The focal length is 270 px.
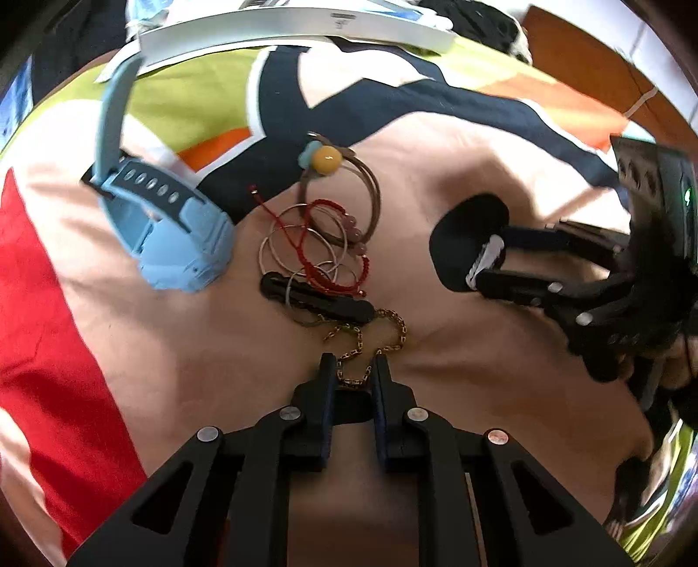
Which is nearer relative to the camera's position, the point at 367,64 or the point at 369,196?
the point at 369,196

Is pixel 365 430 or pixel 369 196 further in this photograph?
pixel 369 196

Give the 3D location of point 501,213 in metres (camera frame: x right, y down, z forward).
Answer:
(0.124, -0.066, 0.189)

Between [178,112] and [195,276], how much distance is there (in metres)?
0.125

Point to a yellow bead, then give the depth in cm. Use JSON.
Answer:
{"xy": [327, 158], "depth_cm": 14.9}

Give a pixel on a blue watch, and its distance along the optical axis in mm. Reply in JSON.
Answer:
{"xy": [170, 227], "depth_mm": 96}

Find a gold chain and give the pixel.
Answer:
(359, 339)

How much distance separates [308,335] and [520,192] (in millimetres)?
215

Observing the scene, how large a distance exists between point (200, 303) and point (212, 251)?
2.6 centimetres

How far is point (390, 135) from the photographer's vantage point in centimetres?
17.5

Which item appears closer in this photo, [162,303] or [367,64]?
[162,303]

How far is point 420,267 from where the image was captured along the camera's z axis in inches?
6.41

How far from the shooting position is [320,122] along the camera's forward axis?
0.535ft

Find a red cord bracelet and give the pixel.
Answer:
(331, 261)

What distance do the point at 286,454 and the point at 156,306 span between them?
0.320 feet

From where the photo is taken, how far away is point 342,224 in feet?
0.528

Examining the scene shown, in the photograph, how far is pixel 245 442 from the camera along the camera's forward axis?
0.221ft

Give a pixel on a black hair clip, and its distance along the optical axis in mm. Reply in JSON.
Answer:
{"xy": [316, 297], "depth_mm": 136}

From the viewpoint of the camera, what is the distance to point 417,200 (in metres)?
0.178

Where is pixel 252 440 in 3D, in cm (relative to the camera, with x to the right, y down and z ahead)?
(-2.7, 4.1, 6.3)

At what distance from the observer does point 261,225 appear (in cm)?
14.5

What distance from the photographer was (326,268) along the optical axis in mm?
150
